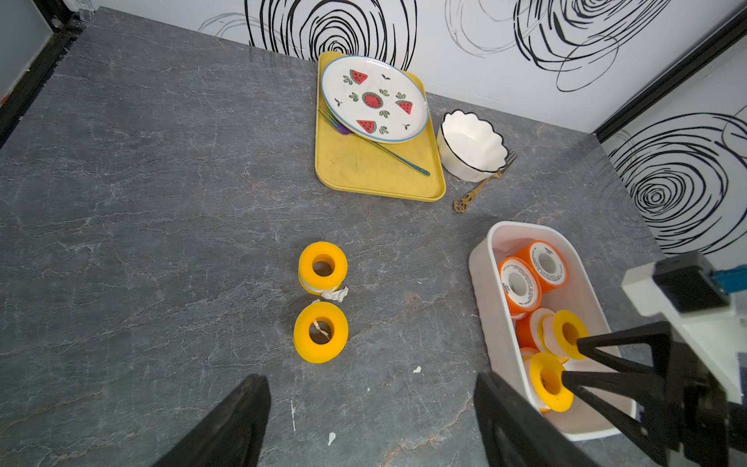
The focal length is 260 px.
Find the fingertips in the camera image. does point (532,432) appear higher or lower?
Lower.

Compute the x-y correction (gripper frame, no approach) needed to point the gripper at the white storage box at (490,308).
157 millimetres to the right and 145 millimetres down.

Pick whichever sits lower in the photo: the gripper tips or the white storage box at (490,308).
The gripper tips.

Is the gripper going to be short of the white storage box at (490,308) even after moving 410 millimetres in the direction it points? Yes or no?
No.

